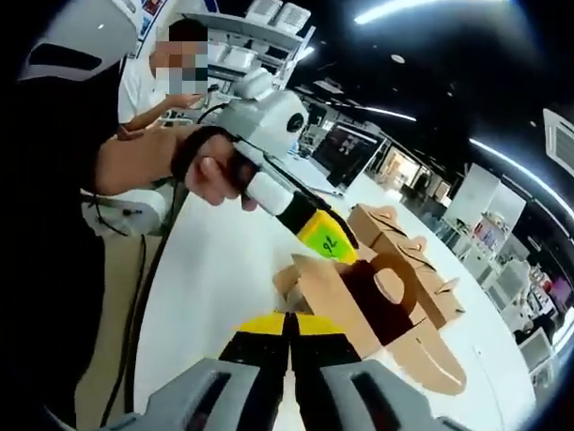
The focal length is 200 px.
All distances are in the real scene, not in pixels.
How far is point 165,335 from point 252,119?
0.207 meters

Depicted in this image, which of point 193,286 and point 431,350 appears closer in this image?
point 431,350

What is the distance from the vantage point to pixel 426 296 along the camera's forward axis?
19.5 centimetres

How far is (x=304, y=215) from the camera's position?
0.467 ft

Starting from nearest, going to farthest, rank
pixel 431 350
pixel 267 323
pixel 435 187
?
pixel 267 323 < pixel 431 350 < pixel 435 187

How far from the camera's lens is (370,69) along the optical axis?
2.752m

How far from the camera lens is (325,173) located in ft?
2.485

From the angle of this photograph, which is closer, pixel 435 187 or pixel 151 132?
pixel 151 132

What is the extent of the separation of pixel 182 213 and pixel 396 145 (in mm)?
5569

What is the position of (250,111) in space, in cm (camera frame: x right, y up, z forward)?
(-3.3, 9.2, 15.6)

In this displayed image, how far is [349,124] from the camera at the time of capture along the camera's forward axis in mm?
754

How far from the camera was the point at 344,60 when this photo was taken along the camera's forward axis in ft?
9.589

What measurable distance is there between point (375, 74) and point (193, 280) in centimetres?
431.3

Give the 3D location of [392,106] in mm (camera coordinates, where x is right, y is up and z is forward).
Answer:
(2503, 2638, 3740)

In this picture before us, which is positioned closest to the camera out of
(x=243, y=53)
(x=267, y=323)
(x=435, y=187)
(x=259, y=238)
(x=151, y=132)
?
(x=267, y=323)

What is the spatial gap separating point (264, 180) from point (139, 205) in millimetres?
381

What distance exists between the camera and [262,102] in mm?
157

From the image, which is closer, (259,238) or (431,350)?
(431,350)

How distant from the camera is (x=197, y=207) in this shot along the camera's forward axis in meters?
0.308

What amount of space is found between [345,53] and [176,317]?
4164mm

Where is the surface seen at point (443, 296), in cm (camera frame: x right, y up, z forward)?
(21.7, -11.1, 19.3)

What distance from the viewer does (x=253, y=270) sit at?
0.244 m

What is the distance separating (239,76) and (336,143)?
6.096 ft
